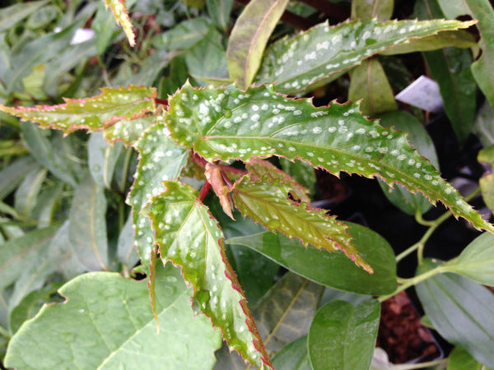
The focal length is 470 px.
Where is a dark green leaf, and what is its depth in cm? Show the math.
Location: (332, 261)
Opposite edges: (226, 242), (394, 271)
Size in the image = sqrt((394 - 226)**2 + (271 - 242)**2) = 170 px
True size ~ 8.2 cm
Depth = focal length * true size / size in the image = 470 * 8.2 / 170 = 22.7 cm
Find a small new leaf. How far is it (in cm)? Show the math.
Location: (293, 218)
Opposite edges: (234, 187), (370, 267)
Size in the image = sqrt((370 - 234)**2 + (267 - 187)**2) = 158 px
True size ~ 6.3 cm
Depth = focal length * true size / size in the image = 470 * 6.3 / 158 = 18.7 cm
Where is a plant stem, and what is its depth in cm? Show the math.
Location: (412, 282)
Opposite edges: (377, 299), (442, 267)
Size in the image = sqrt((442 - 377)**2 + (299 - 267)**2) = 72 px
True size ~ 3.7 cm
Depth = focal length * true size / size in the image = 470 * 3.7 / 72 = 24.2 cm
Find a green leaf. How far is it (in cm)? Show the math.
Location: (339, 50)
Opposite edges: (258, 73), (471, 22)
Size in the image = sqrt((471 - 258)**2 + (73 - 22)**2) = 219 px
True size ~ 10.8 cm
Depth = focal length * true size / size in the image = 470 * 10.8 / 219 = 23.2 cm
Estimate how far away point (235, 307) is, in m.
0.177
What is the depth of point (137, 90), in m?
0.223
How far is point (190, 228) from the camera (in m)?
0.189
